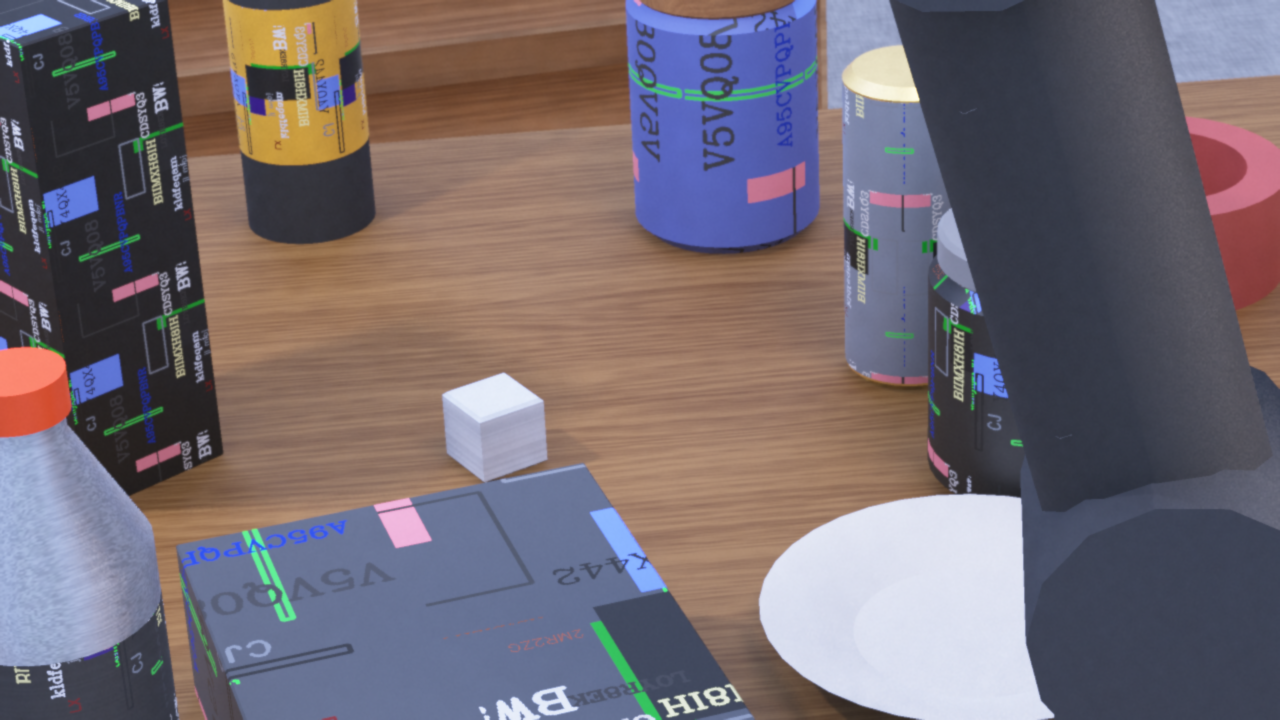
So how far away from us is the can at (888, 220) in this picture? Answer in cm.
118.0 cm.
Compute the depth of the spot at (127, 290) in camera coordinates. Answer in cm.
113.4 cm.
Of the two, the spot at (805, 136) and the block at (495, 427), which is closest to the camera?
The block at (495, 427).
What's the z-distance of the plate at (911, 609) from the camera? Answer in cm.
106.2 cm.
